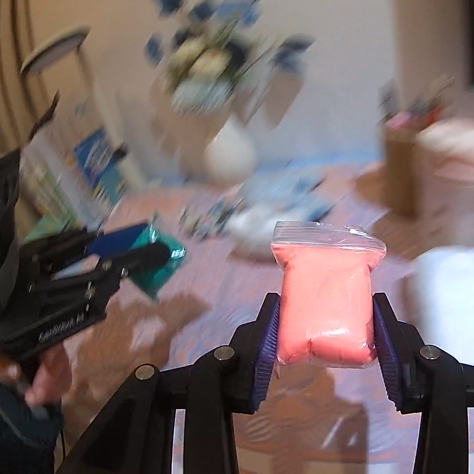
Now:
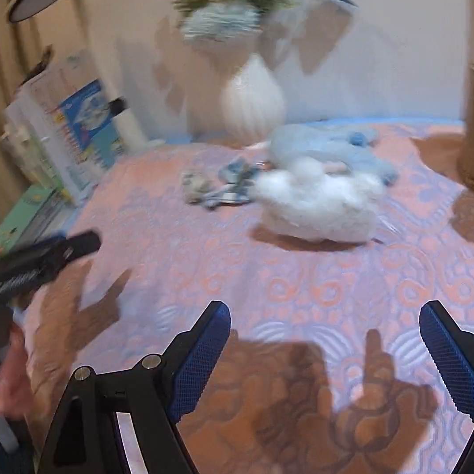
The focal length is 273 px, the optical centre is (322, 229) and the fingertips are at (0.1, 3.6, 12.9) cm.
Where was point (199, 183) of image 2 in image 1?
[193, 219]
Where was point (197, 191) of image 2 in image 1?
[192, 226]
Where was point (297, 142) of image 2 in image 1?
[260, 189]
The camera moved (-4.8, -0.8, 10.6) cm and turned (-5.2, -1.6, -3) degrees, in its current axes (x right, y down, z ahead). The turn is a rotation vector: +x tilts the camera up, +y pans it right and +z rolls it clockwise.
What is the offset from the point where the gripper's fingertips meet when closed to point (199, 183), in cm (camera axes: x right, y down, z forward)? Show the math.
In image 1: (193, 219)
Lens distortion: too large to triangulate
Depth by eye ≈ 28.2 cm
Right of the camera ≈ -14.0 cm
Down from the camera ≈ -5.2 cm
Offset = (right, down, depth) - fingertips = (-14.0, -5.2, 28.2) - (0.1, 3.6, 12.9) = (-14.1, -8.8, 15.3) cm
Between the fingers? no
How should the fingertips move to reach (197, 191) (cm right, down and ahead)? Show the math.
In image 1: (192, 226)
Lens distortion: too large to triangulate
Depth by eye ≈ 28.1 cm
Right of the camera ≈ -14.0 cm
Down from the camera ≈ -4.3 cm
Offset = (right, down, depth) - fingertips = (-14.0, -4.3, 28.1) - (0.1, 3.6, 12.9) = (-14.1, -7.9, 15.2) cm
Between the fingers? no
